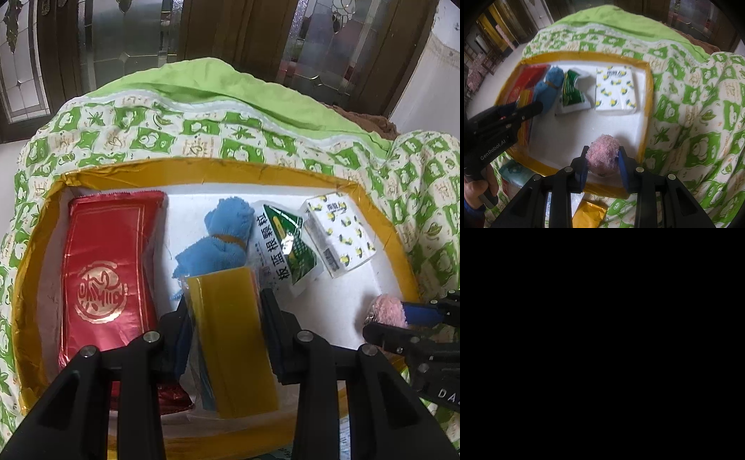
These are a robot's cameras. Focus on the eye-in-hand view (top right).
Query: Work out how far the green-and-white sachet at (x=573, y=94) is from the camera's viewpoint.
Result: Around 147 millimetres
Query: Which is the far one, the surface at (x=592, y=49) or the lemon-print tissue pack at (x=615, y=89)?
Result: The surface at (x=592, y=49)
Query: distance the green-and-white patterned quilt at (x=692, y=105) and the green-and-white sachet at (x=573, y=94)
Result: Around 195 millimetres
